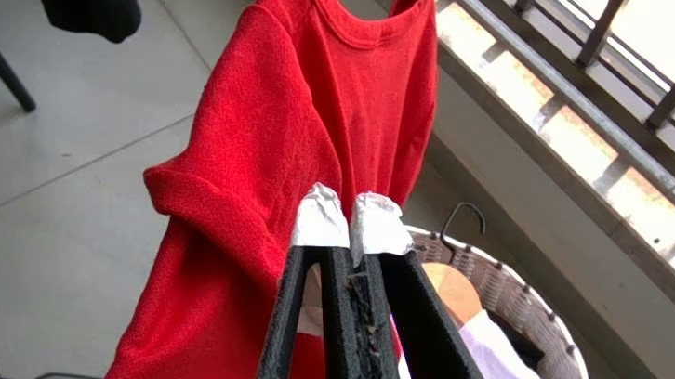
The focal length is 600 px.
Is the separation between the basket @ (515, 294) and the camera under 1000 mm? Yep
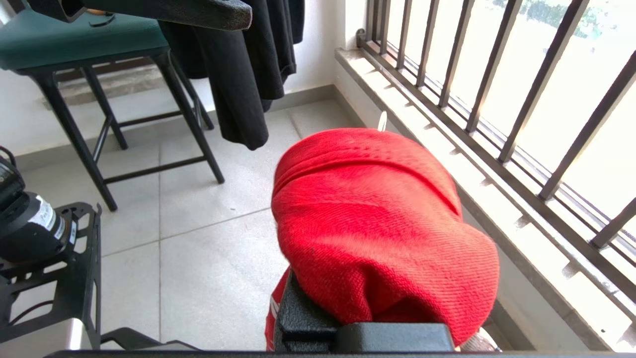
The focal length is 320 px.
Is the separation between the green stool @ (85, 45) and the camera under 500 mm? Nope
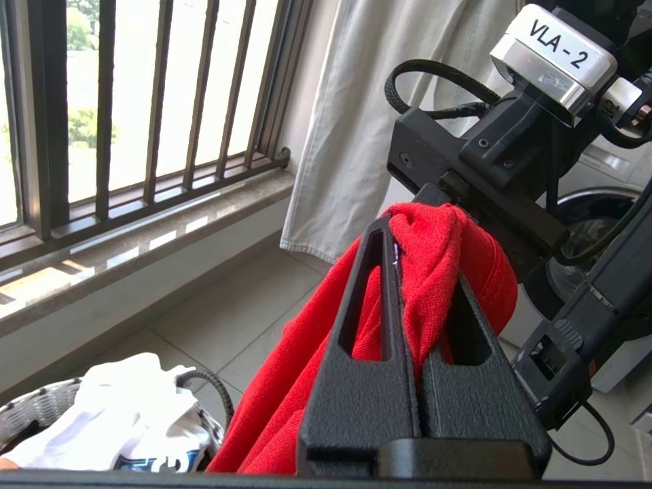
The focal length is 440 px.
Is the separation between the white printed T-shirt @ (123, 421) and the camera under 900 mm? Yep
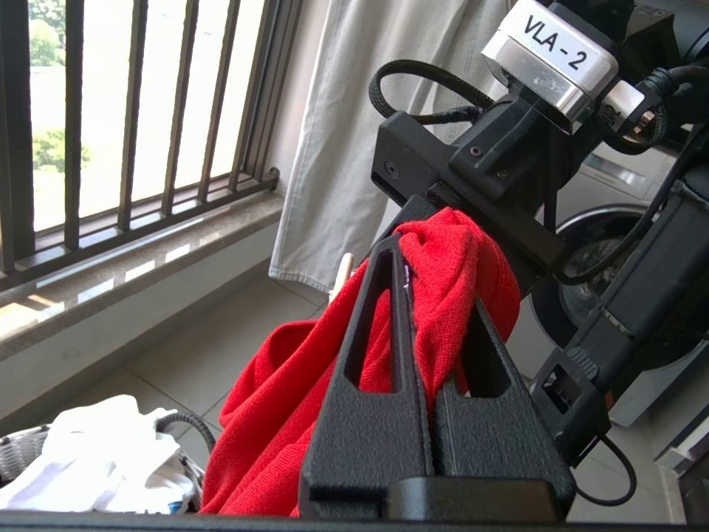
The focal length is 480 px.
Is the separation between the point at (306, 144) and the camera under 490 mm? Nope
